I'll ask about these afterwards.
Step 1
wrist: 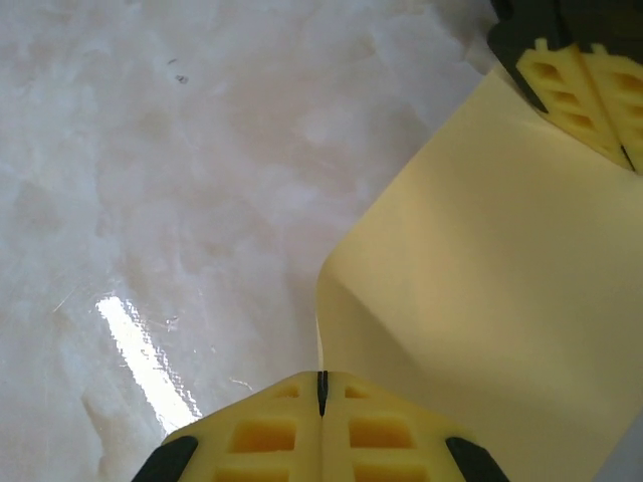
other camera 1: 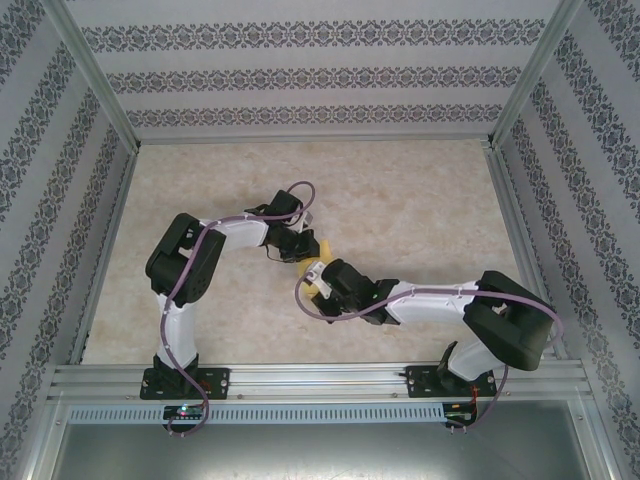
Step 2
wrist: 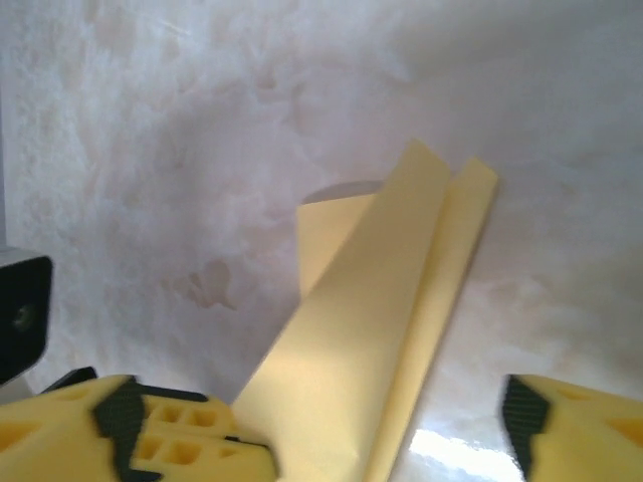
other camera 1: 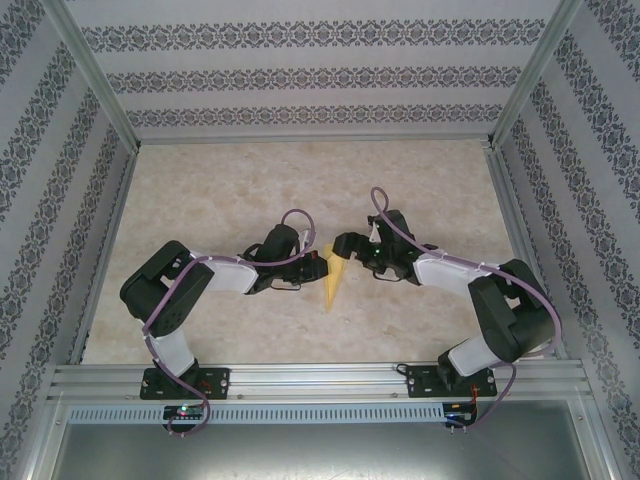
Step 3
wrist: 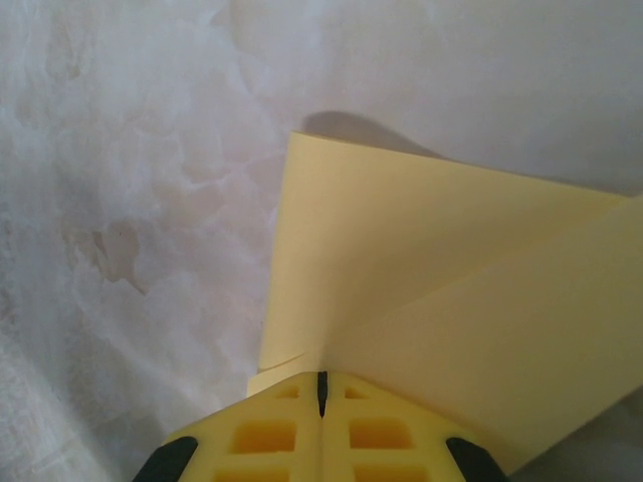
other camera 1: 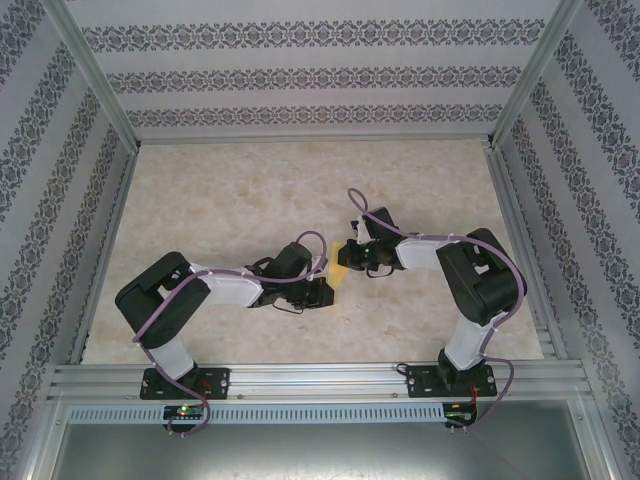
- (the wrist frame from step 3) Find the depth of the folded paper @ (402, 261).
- roughly 3.1 in
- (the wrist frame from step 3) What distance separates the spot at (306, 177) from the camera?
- roughly 3.6 in
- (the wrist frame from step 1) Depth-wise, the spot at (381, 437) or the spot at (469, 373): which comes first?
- the spot at (381, 437)
